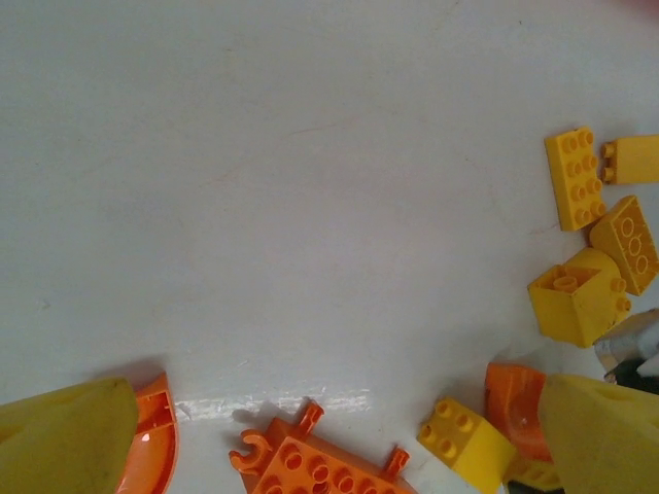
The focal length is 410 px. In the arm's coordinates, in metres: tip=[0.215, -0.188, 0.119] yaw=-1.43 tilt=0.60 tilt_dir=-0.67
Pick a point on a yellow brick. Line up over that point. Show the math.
Yellow brick: at (463, 437)
Spot straight below the gripper: (236, 313)
Error right in the picture ≈ 0.110 m
Error up in the picture ≈ -0.073 m
Picture right, in the arm's axes = (cos(yaw), sin(yaw)) = (cos(-1.43), sin(-1.43)) = (0.140, -0.990)
Picture up, in the arm's axes = (-sin(yaw), cos(yaw)) = (0.990, 0.140)
Move = error right × picture right + error up × picture up = 0.110 × (0.140, -0.990) + (-0.073) × (0.990, 0.140) = (-0.057, -0.119) m
Target = tip + move = (0.215, -0.188) + (-0.057, -0.119) = (0.158, -0.307) m
Length of the move = √((-0.057)² + (-0.119)²) = 0.132 m
Lined up before the move (within 0.02 m)? 0.132 ≥ 0.02, so no
